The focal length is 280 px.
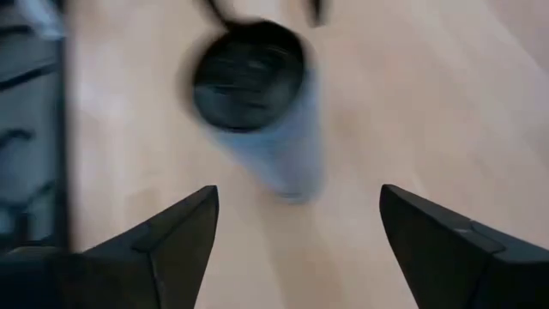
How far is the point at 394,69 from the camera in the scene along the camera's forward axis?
0.877ft

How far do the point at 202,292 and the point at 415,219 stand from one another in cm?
20.3

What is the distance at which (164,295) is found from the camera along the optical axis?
0.065 meters

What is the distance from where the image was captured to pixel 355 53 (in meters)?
0.280

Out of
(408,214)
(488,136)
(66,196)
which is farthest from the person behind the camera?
(66,196)

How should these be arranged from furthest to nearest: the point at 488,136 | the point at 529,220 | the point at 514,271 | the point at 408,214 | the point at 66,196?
the point at 66,196, the point at 488,136, the point at 529,220, the point at 408,214, the point at 514,271

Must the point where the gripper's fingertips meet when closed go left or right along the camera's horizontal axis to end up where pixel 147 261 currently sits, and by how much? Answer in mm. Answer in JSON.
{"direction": "left", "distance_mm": 37}

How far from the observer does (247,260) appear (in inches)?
9.17

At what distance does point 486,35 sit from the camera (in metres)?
0.263

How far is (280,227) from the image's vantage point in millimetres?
237

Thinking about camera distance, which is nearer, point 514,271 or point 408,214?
point 514,271

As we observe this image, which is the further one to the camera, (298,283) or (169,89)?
(169,89)

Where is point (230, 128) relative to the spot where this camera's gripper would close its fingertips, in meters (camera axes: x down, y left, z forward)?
(-0.031, 0.030, 0.016)

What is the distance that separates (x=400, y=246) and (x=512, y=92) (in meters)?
0.240

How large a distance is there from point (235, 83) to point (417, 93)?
0.197 meters

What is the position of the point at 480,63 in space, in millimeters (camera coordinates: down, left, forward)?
(-84, -190, 255)

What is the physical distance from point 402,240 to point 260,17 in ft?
0.980

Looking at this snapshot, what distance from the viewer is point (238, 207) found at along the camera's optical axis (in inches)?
9.80

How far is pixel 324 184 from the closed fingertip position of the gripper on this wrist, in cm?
13.8

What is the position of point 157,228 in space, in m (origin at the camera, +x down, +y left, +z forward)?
(0.019, 0.029, 0.070)

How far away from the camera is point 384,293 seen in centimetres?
20.9

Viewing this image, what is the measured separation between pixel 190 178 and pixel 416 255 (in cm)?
22.0

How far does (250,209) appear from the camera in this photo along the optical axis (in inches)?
9.71

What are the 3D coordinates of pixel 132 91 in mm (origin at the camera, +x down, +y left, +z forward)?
(-72, 161, 314)

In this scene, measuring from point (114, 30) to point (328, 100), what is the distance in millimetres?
290

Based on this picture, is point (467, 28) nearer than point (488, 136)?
No

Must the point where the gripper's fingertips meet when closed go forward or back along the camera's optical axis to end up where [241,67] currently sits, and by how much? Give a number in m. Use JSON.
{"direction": "forward", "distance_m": 0.024}
